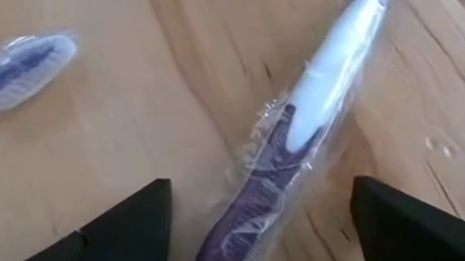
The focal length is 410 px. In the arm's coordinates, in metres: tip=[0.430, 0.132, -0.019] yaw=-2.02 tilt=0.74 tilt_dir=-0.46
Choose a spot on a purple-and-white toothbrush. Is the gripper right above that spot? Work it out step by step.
Purple-and-white toothbrush: pixel (313, 104)
Where the gripper would land: (270, 190)
Offset right in the picture ≈ 0.010 m
Offset up in the picture ≈ 0.017 m
Picture right, in the arm's axes = (cos(yaw), sin(yaw)) = (cos(-2.02), sin(-2.02)) = (-0.434, -0.901)
Picture up, in the arm's axes = (-sin(yaw), cos(yaw)) = (0.901, -0.434)
Move = offset right × picture right + offset up × picture up = 0.010 × (-0.434, -0.901) + 0.017 × (0.901, -0.434) = (0.011, -0.016) m
New position = tip + move = (0.430, 0.132) + (0.011, -0.016) = (0.441, 0.116) m
Distance to move = √(0.011² + (-0.016)²) = 0.019 m
Lined up (within 0.02 m)? 0.019 < 0.02, so yes
